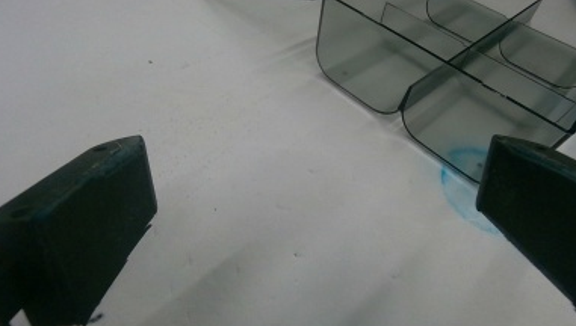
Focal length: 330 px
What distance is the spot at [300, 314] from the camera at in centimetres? roughly 11.0 cm
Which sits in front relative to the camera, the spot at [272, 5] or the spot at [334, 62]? the spot at [334, 62]
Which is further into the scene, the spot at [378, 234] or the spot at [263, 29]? the spot at [263, 29]
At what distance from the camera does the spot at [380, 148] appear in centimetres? roughly 16.1 cm
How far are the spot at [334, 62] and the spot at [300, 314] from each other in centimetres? roughly 12.9 cm
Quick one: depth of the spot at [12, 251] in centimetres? roughly 5.3 cm
